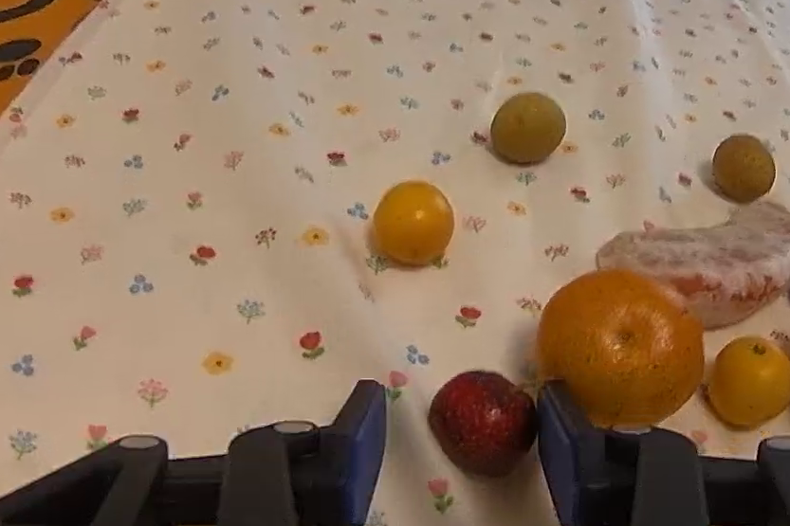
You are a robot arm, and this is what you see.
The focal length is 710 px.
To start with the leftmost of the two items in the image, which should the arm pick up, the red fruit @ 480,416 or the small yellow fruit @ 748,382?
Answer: the red fruit
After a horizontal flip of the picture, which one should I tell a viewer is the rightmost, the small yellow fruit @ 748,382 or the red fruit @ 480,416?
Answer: the red fruit
